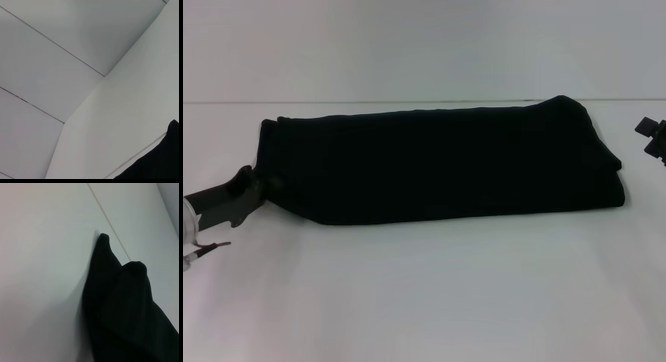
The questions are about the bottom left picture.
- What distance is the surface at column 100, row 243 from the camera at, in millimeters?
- 280 millimeters.
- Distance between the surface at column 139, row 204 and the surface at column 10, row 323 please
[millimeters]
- 446 millimeters.
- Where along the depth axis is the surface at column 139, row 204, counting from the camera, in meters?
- 0.516 meters.
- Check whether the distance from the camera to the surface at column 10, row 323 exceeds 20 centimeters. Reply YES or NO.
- NO.
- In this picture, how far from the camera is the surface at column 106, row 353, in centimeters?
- 21.7 centimeters.
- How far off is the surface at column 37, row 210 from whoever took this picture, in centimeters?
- 19.9 centimeters.
